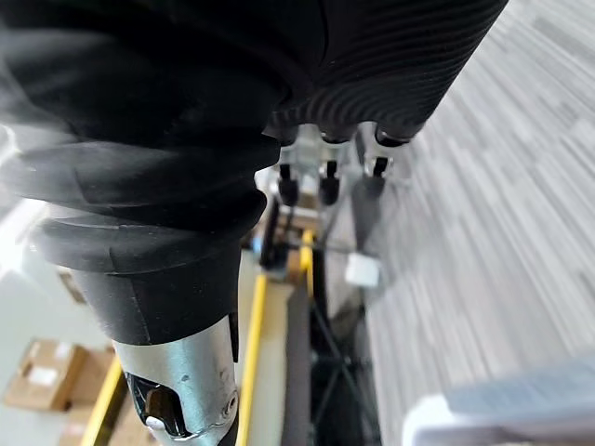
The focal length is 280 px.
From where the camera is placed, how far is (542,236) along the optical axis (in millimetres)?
675

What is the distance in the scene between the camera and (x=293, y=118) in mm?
94

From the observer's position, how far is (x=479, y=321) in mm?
819

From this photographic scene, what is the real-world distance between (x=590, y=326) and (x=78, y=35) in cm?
82.9

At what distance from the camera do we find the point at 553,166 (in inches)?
26.45

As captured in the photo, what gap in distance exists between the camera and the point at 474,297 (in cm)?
84.8

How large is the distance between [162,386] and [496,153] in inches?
41.45

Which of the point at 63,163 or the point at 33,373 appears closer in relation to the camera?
the point at 63,163

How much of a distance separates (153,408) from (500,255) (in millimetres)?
945

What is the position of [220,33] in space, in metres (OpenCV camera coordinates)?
(-0.010, -0.030, 0.042)

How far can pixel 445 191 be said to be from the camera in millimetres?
1050

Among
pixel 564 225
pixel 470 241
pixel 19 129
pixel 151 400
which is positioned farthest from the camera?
pixel 470 241

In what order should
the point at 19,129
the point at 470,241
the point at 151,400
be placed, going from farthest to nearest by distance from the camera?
the point at 470,241
the point at 151,400
the point at 19,129

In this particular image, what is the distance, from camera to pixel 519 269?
723 millimetres

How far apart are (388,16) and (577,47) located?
3.219 feet

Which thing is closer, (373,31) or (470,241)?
(373,31)

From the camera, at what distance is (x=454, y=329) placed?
912mm

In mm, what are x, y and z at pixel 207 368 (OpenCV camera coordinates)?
(-22, 36, 76)

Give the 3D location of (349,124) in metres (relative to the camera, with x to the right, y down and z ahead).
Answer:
(0.021, -0.040, 0.100)

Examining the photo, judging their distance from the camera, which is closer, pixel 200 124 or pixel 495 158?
pixel 200 124

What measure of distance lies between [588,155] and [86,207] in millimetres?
889

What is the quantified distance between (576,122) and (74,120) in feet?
3.066

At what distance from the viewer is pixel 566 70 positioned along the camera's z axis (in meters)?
0.667
